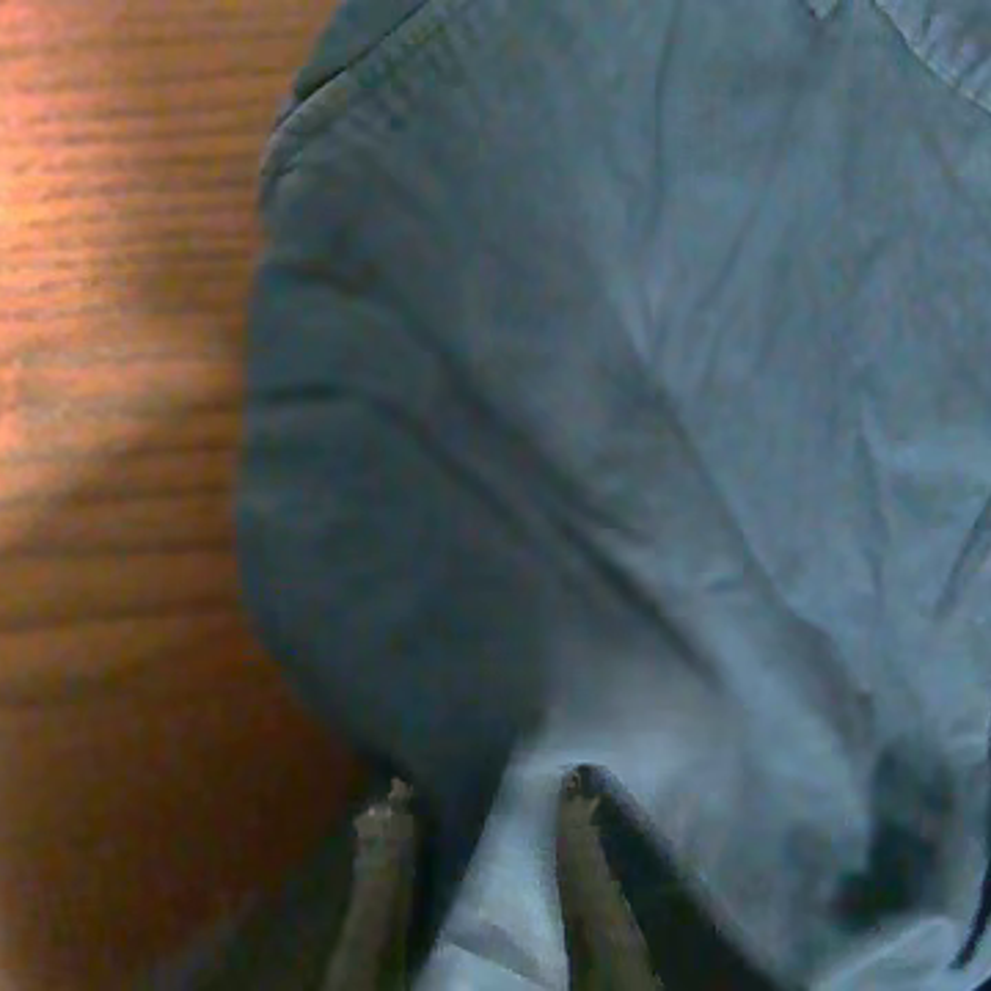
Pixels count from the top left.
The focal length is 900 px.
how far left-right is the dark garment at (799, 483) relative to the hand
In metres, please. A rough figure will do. 0.08 meters right
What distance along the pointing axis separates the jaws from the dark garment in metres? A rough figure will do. 0.14 meters
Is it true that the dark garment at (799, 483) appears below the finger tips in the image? no
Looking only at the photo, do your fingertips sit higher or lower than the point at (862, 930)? higher
